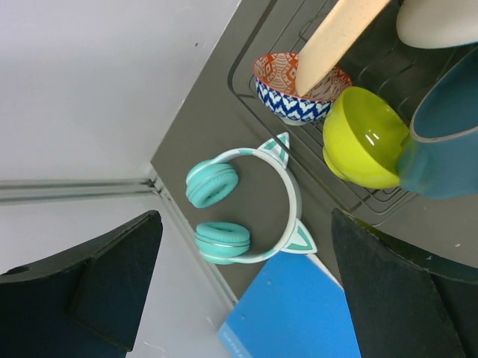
Query: If the white plate at (429, 24) were slid sideways to the nearer side edge of the photo, which edge would it reach, left or right?
Result: right
Query: Because of the yellow bowl at (359, 164), which side of the frame is the risky lane, right or left?
Result: right
